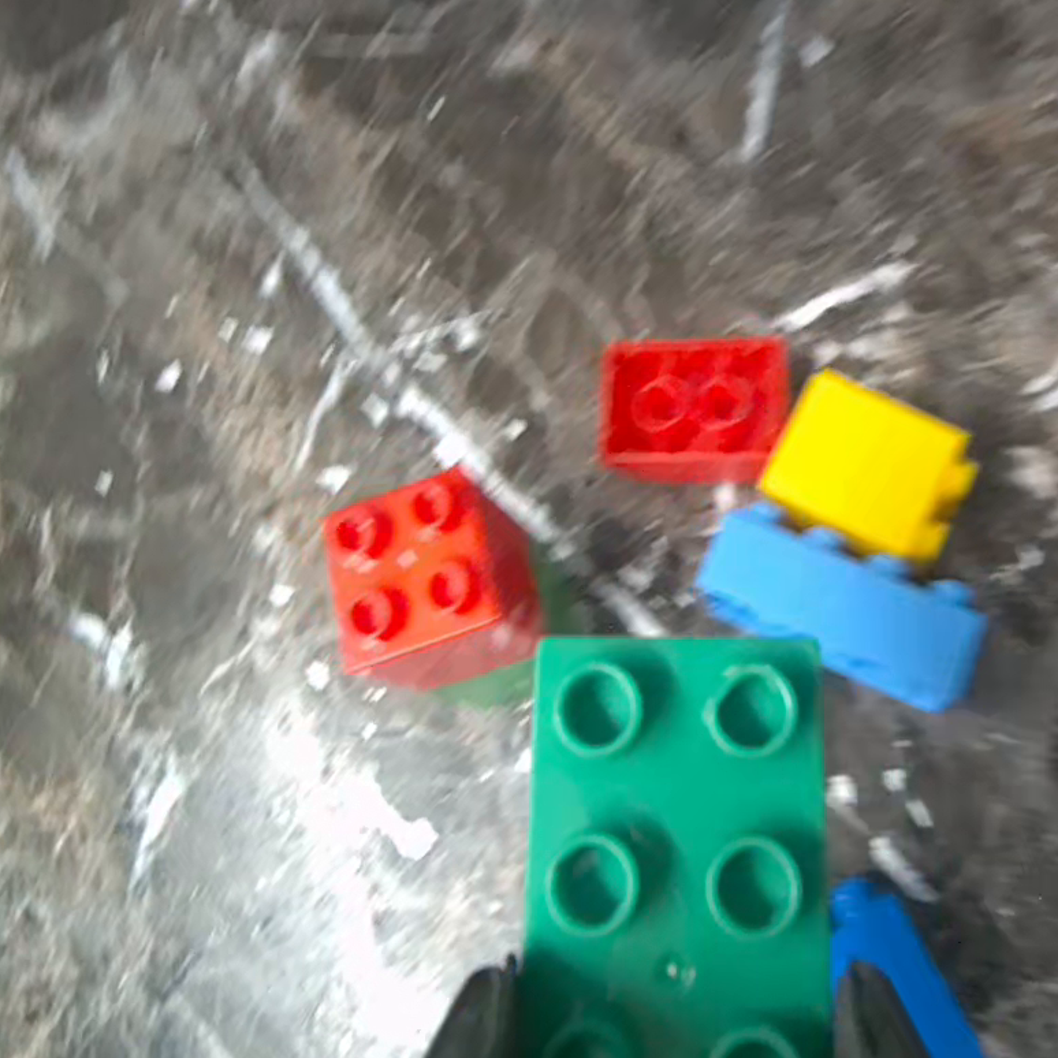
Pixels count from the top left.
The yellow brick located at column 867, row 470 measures 44 millimeters across.
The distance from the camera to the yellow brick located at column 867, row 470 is 221 millimeters.
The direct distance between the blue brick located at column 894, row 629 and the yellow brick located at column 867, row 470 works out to 36 millimeters.
